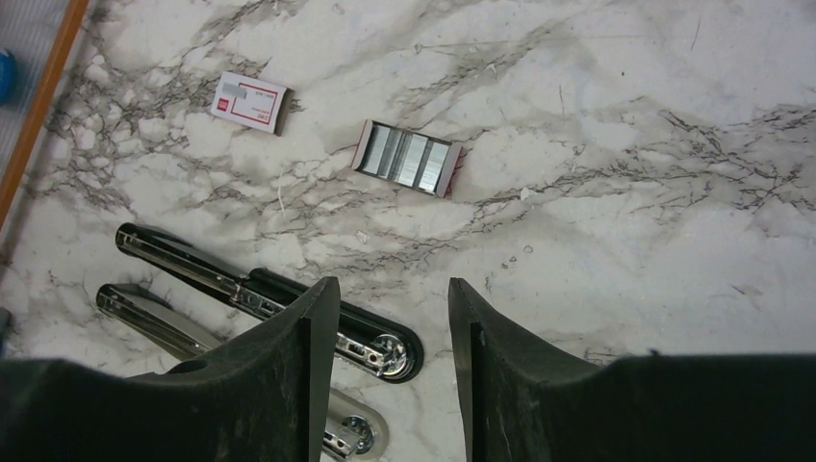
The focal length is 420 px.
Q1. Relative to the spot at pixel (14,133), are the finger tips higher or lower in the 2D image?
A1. The finger tips are lower in the 2D image.

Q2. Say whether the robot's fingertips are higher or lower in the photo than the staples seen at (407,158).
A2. The robot's fingertips are lower in the photo.

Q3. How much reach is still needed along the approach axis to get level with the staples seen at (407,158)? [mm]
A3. 151 millimetres along the approach axis.

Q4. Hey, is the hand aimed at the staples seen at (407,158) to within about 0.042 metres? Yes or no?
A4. No

